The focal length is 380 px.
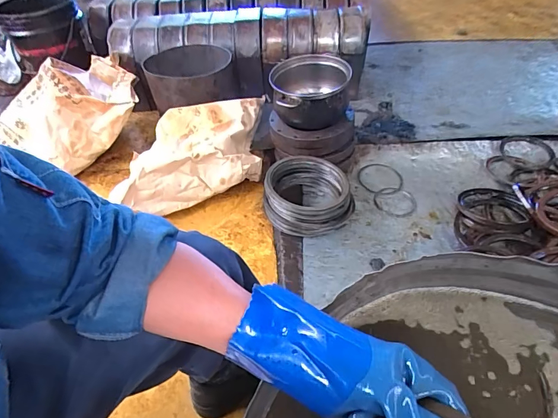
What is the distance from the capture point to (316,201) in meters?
1.050

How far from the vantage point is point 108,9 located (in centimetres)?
167.0

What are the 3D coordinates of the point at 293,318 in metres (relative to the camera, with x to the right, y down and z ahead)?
(0.012, 0.093, 0.321)

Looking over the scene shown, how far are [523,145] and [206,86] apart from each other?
1011 mm

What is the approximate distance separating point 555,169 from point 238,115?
0.955 m

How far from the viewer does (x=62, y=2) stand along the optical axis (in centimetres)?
162.7

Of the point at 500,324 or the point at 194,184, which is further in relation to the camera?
the point at 194,184

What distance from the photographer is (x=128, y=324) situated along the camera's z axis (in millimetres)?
338

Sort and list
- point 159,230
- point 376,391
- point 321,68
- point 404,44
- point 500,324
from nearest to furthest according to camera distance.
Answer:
point 376,391 < point 159,230 < point 500,324 < point 321,68 < point 404,44

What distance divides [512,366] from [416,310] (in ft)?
0.412

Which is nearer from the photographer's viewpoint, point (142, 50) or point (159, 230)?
point (159, 230)

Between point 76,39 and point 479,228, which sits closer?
point 479,228

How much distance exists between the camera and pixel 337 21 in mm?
1400

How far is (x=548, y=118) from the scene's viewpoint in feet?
4.682

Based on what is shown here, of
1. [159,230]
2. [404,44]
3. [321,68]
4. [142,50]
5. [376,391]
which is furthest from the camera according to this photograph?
[404,44]

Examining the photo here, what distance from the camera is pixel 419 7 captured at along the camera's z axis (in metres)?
2.473

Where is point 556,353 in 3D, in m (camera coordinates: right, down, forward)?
(0.353, 0.183, 0.481)

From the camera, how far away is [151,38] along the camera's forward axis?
4.605ft

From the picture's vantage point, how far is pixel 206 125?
3.512 ft

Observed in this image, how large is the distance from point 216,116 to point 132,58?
56.2 centimetres

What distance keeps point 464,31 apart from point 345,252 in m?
1.875

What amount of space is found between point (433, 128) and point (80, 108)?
118.0cm

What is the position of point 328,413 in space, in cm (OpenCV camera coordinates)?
(4.2, 17.3, 31.9)
